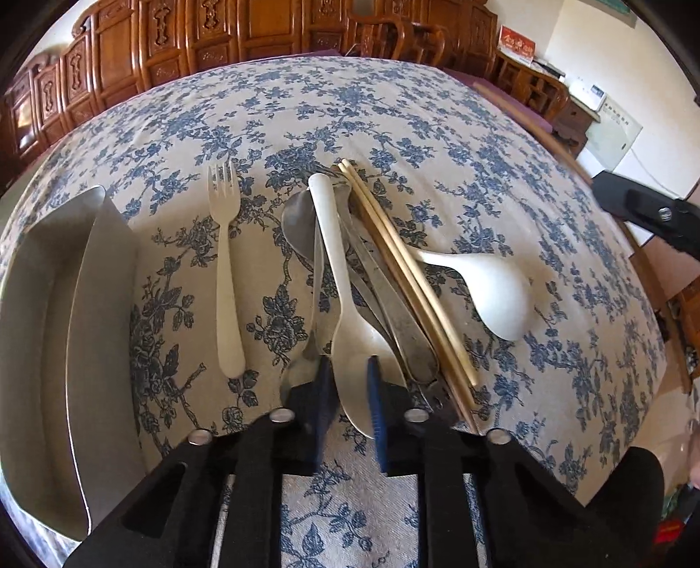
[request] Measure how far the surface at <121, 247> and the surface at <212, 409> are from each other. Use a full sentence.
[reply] The segment joining the surface at <121, 247> and the surface at <212, 409> has a length of 119 mm.
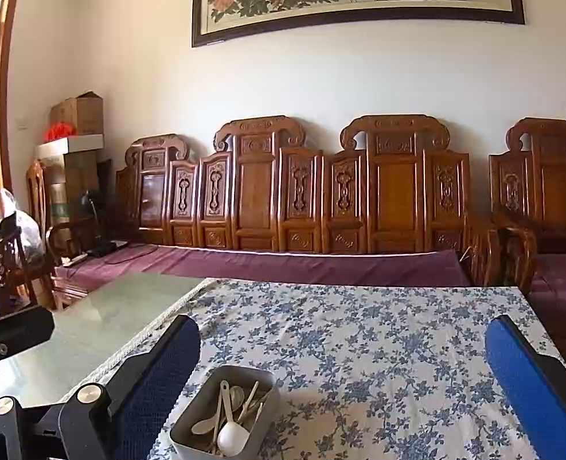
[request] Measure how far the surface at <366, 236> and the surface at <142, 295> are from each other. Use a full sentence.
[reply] The segment joining the surface at <366, 236> and the surface at <142, 295> has a length of 1030 mm.
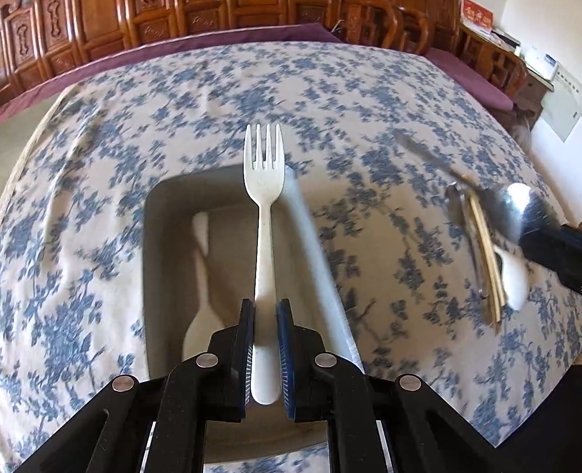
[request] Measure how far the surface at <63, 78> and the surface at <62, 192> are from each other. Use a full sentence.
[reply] The segment joining the surface at <63, 78> and the surface at <62, 192> has a length of 1049 mm.
